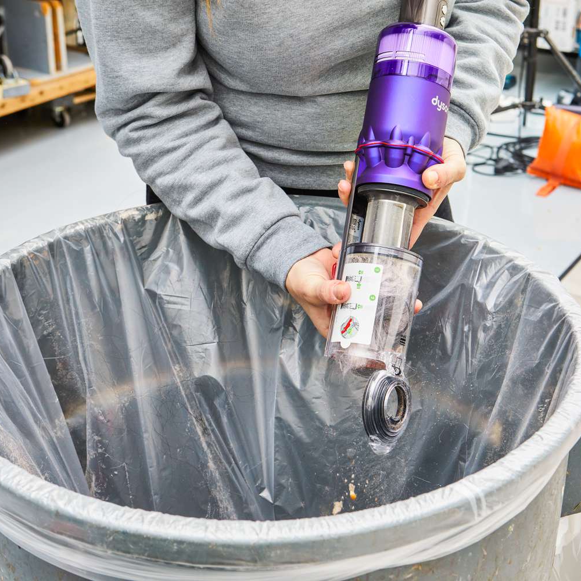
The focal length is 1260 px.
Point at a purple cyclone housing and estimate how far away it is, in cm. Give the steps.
Location: (405, 110)
Edges: (390, 190), (423, 24)
Apparent span = √((423 - 390)² + (190 - 24)²) = 169 px
Real span ≈ 18.0 cm
Depth = focal length × real span / apparent span = 1260 × 18.0 / 169 = 134.2 cm
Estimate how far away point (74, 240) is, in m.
1.447
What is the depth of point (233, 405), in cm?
152.9
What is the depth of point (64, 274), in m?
1.447
